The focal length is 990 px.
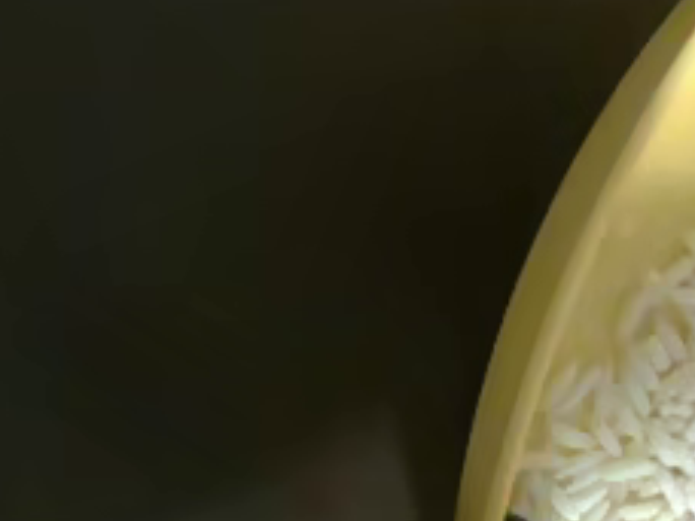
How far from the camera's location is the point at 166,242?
0.108 meters

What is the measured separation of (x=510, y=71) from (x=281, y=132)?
0.033 m

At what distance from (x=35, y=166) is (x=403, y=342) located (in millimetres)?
48

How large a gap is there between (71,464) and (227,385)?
0.018m

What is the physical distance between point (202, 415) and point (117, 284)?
0.059 feet

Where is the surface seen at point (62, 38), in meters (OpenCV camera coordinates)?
(-0.028, -0.022, 0.100)

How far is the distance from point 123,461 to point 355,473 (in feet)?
0.094

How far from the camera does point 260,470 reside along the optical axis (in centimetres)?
11.7

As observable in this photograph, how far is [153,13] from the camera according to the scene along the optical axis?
0.341ft

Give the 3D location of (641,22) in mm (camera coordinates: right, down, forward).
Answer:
(41, -33, 134)

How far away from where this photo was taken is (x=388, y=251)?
121 millimetres

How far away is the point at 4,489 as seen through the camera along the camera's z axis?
0.104 metres

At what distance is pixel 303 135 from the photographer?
0.372 feet

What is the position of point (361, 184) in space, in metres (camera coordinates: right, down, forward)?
(0.002, -0.009, 0.118)

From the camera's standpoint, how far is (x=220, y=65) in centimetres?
10.8

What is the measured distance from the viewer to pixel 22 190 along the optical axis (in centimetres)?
10.1

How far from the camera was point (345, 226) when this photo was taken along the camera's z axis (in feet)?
0.386
